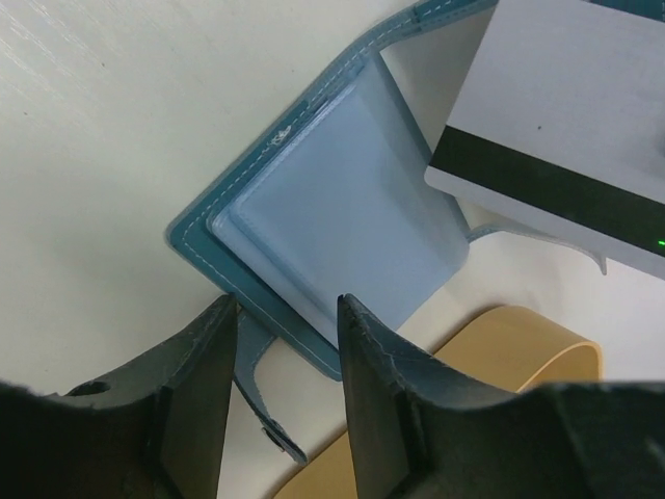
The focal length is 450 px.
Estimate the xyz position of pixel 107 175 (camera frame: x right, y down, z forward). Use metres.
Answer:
(-0.059, -0.020, 0.113)

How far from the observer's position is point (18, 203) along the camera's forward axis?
104 millimetres

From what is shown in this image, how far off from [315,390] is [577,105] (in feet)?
0.458

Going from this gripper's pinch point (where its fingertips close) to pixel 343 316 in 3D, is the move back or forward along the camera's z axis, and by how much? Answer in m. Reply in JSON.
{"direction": "back", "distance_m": 0.019}

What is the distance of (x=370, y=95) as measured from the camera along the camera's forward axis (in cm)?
14.8

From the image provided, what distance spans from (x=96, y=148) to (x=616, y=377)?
419 millimetres

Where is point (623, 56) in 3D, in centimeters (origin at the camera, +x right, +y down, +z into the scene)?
(6.3, -4.2, 10.3)

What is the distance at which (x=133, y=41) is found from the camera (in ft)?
0.343

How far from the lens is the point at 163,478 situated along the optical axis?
0.062m

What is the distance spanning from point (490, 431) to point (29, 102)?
0.370 feet

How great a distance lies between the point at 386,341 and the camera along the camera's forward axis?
103mm

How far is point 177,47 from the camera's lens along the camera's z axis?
4.35 inches

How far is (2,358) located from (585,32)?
166 millimetres

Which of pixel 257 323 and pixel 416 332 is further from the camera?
pixel 416 332

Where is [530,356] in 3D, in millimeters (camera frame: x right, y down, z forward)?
(84, 45, 199)

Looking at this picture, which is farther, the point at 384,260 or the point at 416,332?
the point at 416,332

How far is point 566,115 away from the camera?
0.366ft

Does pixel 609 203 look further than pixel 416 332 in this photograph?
No

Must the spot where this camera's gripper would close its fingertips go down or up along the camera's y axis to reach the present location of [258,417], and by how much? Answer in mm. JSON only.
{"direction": "down", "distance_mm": 50}

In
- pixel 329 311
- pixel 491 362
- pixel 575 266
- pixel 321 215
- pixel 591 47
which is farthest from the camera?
pixel 575 266

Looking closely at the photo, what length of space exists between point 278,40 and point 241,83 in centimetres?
1.6

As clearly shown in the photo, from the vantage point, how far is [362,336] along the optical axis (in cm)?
10.5

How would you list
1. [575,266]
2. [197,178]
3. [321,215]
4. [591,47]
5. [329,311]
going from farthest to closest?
[575,266]
[329,311]
[321,215]
[197,178]
[591,47]

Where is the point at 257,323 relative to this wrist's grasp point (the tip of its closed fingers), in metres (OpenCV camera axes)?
(-0.011, 0.009, 0.010)

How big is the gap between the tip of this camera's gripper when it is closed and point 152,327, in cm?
4.3

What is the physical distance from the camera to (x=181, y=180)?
0.124 meters

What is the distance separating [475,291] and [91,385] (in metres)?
0.188
